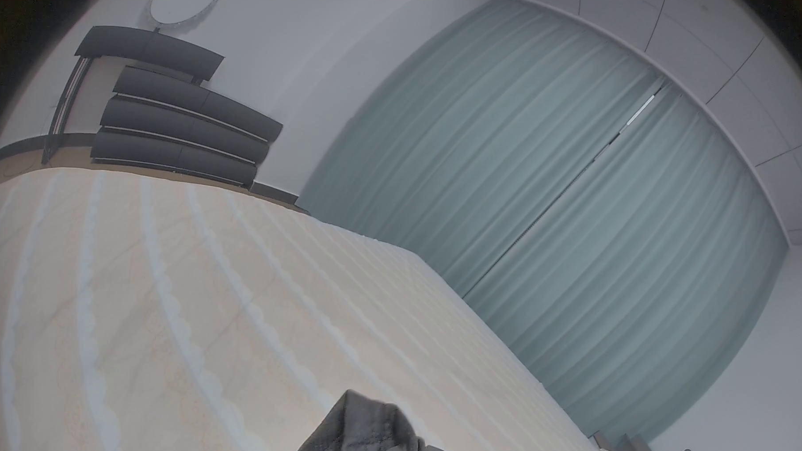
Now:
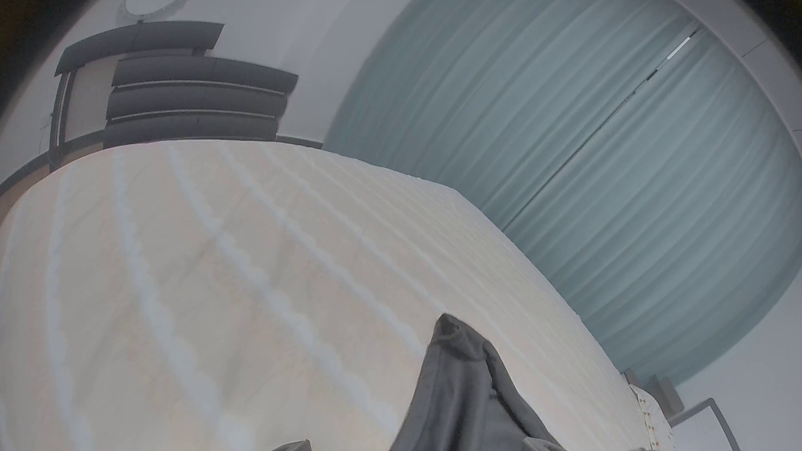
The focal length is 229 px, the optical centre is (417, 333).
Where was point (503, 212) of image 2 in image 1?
[465, 277]
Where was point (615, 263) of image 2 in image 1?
[578, 326]
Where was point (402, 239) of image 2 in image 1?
[309, 308]
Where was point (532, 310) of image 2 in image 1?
[484, 389]
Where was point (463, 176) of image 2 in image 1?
[428, 240]
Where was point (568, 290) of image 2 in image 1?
[531, 355]
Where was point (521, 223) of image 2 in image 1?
[483, 288]
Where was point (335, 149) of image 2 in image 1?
[303, 204]
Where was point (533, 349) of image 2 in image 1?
[476, 445]
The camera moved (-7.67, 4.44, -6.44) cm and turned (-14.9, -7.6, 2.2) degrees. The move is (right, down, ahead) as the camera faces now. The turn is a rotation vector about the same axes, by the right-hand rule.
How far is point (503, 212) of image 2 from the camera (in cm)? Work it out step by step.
Same point in image 1: (465, 277)
Lens distortion: too large to triangulate
Estimated depth ≈ 123.5 cm
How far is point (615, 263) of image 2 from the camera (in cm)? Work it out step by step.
Same point in image 1: (578, 326)
Lens distortion: too large to triangulate
Estimated depth ≈ 104.1 cm
